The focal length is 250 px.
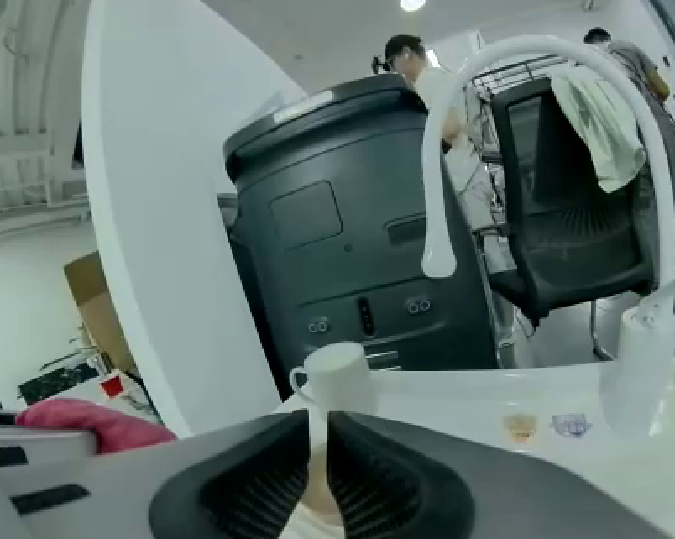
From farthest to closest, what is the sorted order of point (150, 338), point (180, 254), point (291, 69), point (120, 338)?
point (291, 69), point (120, 338), point (180, 254), point (150, 338)

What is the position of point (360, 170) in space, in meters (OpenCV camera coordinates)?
(0.051, -0.216, 0.542)

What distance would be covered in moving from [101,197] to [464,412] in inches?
28.39

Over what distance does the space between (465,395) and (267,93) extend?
3.02 m

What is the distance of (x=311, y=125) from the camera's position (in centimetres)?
52.9

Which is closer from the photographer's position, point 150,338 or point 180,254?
point 150,338

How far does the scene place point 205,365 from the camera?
0.46 meters

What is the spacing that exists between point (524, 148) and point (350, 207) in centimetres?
50.3

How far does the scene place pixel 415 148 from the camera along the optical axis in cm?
53.1

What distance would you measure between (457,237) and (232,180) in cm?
58.6

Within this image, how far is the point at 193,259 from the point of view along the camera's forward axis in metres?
0.49

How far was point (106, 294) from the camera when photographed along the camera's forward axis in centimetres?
113.5

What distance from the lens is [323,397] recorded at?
31.1 centimetres

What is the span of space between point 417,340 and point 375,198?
0.33 metres

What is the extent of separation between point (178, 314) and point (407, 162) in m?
0.57

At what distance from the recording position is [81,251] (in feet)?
8.13

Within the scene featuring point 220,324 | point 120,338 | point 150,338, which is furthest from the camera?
point 120,338

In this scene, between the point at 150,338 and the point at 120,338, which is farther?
the point at 120,338

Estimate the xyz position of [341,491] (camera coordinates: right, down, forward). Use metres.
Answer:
(0.003, 0.091, 0.084)

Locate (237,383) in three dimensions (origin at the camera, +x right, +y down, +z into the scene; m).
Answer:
(-0.226, 0.260, 0.520)

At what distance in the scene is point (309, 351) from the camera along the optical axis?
0.61m

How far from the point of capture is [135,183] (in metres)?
0.40

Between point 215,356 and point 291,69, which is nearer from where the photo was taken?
point 215,356
